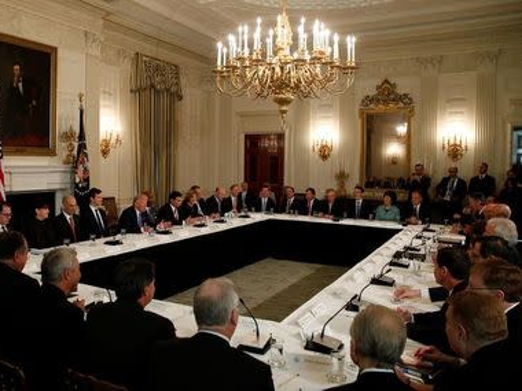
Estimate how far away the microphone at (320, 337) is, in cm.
267.2
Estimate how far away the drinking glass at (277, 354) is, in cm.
260.4
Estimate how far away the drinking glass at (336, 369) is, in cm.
242.2
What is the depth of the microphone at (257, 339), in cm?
269.6
